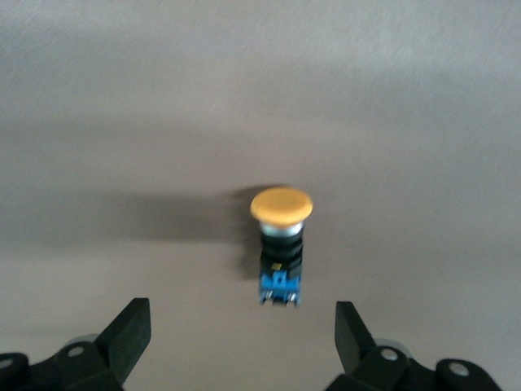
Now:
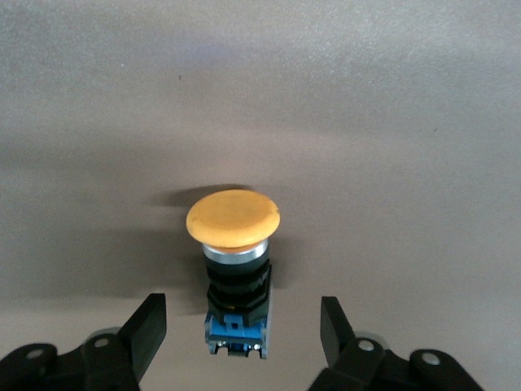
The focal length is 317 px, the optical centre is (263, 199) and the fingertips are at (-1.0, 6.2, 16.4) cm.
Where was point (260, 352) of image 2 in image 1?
[295, 302]
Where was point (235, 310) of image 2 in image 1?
[280, 269]
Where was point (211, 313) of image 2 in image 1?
[263, 270]
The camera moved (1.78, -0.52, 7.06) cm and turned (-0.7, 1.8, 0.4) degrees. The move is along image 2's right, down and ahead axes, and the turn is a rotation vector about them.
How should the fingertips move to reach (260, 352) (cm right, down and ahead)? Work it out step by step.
In image 1: (295, 302)
Lens distortion: small
With the camera's turn undone = (295, 302) rotated by (0.7, -1.8, -0.4) degrees = (286, 297)
Parallax in y = 297 − 352 = -55 px
Pixels from centre = 297 − 199 = 98 px
Depth = (focal length × move down − pixels from centre × move ahead) ÷ parallax = (317 × (-0.52) − 98 × 7.06) ÷ (-55) = (-164.84 − 691.88) ÷ (-55) = -856.72 ÷ (-55) = 15.6 cm
Right of the camera = (x − centre x) × depth ÷ focal length = (260 − 263) × 15.6 ÷ 317 = -0.1 cm
Down from the camera = (y − centre y) × depth ÷ focal length = (352 − 199) × 15.6 ÷ 317 = 7.5 cm
Offset = (right, down, depth) − fingertips = (-0.1, 7.5, 15.6) − (-1.0, 6.2, 16.4) = (0.9, 1.3, -0.8) cm
Between the fingers? maybe
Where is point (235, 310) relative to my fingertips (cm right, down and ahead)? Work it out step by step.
In image 1: (280, 269)
Lens distortion: small
With the camera's turn undone = (280, 269) rotated by (0.7, -1.8, -0.4) degrees = (270, 265)
Parallax in y = 265 − 310 = -45 px
Pixels from centre = 265 − 199 = 66 px
Depth = (focal length × move down − pixels from centre × move ahead) ÷ parallax = (317 × (-0.52) − 66 × 7.06) ÷ (-45) = (-164.84 − 465.96) ÷ (-45) = -630.8 ÷ (-45) = 14.0 cm
Right of the camera = (x − centre x) × depth ÷ focal length = (235 − 263) × 14.0 ÷ 317 = -1.2 cm
Down from the camera = (y − centre y) × depth ÷ focal length = (310 − 199) × 14.0 ÷ 317 = 4.9 cm
Offset = (right, down, depth) − fingertips = (-1.2, 4.9, 14.0) − (-1.0, 6.2, 16.4) = (-0.2, -1.3, -2.4) cm
Between the fingers? maybe
